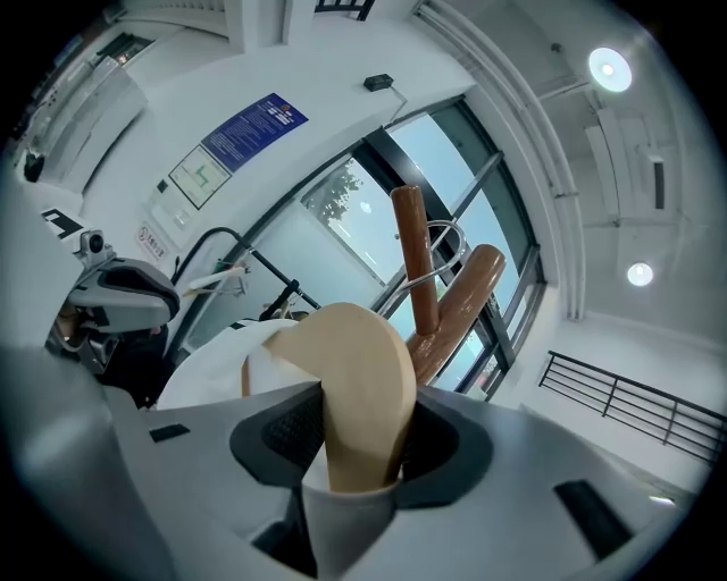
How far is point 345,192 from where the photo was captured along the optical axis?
1106mm

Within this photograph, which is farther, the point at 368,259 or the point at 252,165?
the point at 368,259

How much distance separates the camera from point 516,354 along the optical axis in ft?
7.78

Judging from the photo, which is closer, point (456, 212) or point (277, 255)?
point (277, 255)

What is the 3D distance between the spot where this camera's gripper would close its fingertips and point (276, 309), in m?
0.66

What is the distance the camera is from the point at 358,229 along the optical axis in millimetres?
1178

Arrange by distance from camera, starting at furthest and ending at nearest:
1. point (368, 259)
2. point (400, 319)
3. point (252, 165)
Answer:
point (400, 319)
point (368, 259)
point (252, 165)

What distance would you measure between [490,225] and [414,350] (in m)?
2.54

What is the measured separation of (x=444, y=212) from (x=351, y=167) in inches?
32.13

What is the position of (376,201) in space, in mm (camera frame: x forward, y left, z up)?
(1203, -95, 680)

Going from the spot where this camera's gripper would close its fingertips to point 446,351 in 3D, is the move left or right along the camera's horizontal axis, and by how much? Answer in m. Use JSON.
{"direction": "right", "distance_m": 0.063}

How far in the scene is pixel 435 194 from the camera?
1214 mm

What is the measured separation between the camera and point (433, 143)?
135.6 centimetres

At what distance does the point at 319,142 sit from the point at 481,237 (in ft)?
6.48

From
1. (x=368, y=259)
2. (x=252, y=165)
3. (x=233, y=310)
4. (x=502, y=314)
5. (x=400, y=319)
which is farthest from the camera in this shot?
(x=502, y=314)

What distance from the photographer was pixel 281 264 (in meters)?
0.98

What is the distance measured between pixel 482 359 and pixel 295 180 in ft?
9.03

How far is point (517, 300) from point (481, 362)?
126.0 centimetres

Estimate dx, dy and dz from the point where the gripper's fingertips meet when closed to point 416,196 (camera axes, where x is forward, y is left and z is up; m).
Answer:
(-0.026, -0.034, 0.102)

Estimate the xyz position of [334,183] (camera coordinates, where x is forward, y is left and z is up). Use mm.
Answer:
(1065, 203, 751)

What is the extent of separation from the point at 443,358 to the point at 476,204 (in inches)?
90.80

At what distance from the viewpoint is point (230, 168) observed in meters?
0.54

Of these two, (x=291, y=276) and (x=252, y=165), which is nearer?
(x=252, y=165)

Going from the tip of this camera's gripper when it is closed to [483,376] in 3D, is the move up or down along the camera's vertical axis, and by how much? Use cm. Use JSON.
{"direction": "down", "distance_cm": 123.7}

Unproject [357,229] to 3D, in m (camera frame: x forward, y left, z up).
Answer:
(1.173, 0.047, 0.438)

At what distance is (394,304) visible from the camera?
128.9 cm

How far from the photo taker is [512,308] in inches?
86.59
